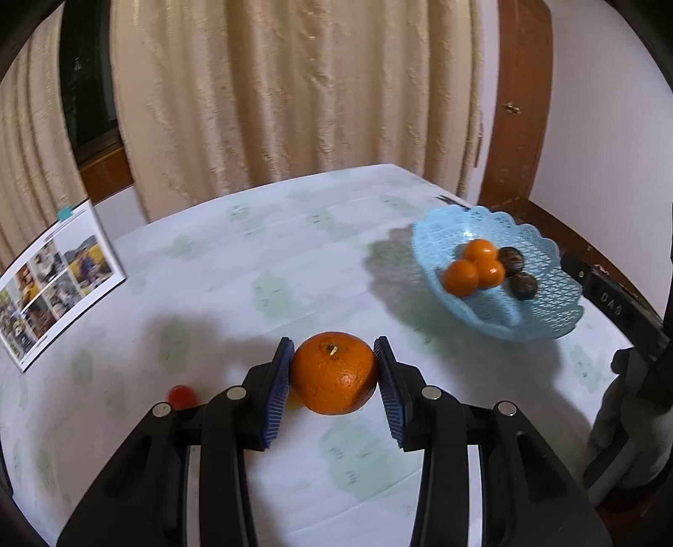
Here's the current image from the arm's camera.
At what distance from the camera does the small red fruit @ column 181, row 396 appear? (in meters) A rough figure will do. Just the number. 0.17
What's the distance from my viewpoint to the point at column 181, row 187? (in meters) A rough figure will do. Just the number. 0.57
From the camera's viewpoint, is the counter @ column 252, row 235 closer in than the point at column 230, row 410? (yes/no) No.
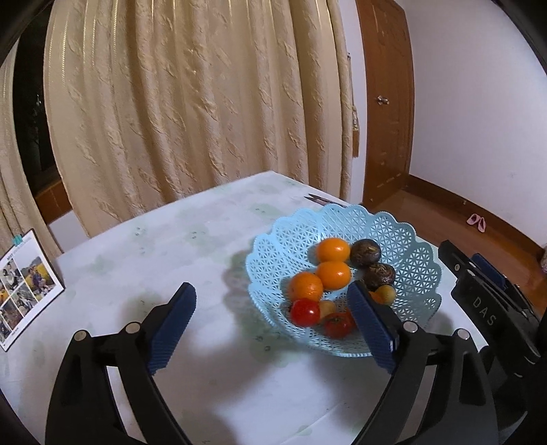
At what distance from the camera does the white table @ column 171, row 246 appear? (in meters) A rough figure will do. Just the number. 0.34
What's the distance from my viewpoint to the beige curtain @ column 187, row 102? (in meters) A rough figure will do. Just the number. 0.55
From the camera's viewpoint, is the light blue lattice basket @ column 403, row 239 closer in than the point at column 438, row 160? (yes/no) Yes.
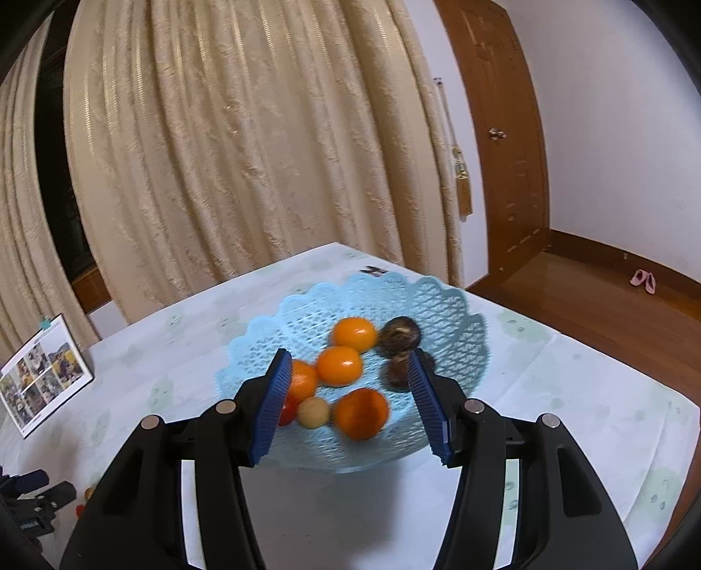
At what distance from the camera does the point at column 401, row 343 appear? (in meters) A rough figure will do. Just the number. 0.23
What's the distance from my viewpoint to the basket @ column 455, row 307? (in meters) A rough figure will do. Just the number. 0.22
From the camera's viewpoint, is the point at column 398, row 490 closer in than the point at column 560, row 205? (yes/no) Yes.
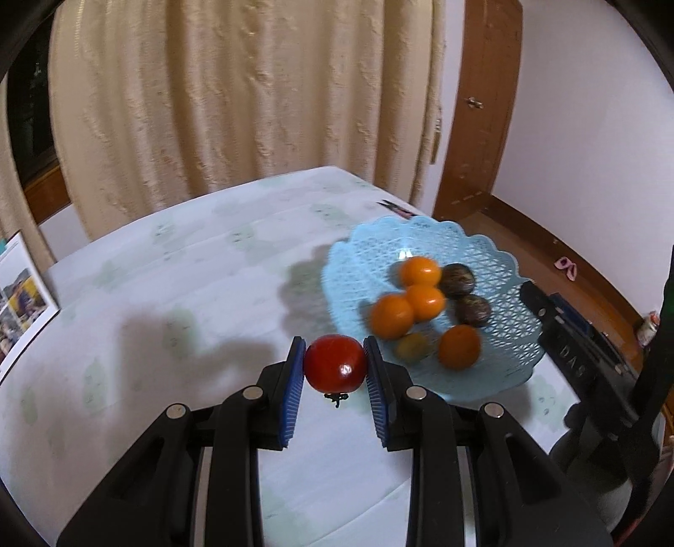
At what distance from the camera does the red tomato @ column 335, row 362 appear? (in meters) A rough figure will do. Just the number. 0.10
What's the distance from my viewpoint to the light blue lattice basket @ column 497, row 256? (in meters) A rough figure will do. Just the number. 0.25
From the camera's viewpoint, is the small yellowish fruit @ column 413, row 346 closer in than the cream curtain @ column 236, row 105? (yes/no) Yes.
